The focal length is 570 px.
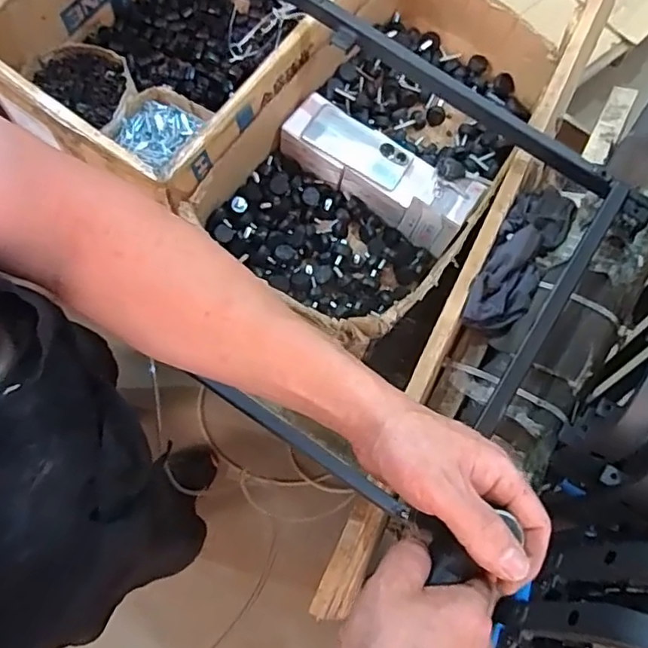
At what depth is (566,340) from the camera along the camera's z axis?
2.249 ft

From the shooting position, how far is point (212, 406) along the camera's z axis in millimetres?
1440

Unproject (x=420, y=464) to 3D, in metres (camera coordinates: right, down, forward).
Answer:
(0.061, 0.089, 0.364)

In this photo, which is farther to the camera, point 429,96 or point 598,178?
point 429,96

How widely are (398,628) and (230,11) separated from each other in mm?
970

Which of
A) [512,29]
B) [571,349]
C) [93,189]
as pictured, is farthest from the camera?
[512,29]

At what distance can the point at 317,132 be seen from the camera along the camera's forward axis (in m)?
0.880

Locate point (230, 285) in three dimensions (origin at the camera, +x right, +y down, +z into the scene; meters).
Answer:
(-0.063, -0.026, 0.387)

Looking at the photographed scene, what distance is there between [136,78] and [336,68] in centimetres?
31.3

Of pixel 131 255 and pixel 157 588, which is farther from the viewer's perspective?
pixel 157 588

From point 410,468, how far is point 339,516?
1086 mm

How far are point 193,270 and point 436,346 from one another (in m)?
0.386

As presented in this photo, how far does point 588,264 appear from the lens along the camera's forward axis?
0.709 metres

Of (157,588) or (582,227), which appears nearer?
(582,227)

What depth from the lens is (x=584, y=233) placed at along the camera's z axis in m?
0.727

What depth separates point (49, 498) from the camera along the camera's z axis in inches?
15.24

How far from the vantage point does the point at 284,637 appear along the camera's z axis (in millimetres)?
1273

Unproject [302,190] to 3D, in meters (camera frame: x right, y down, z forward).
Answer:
(-0.034, -0.209, 0.893)

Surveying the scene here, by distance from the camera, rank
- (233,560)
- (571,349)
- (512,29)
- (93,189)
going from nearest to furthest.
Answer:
1. (93,189)
2. (571,349)
3. (512,29)
4. (233,560)

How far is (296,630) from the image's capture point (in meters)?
1.283

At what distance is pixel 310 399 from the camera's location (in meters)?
0.401

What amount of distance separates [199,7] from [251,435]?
37.02 inches

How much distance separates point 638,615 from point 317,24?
774 millimetres
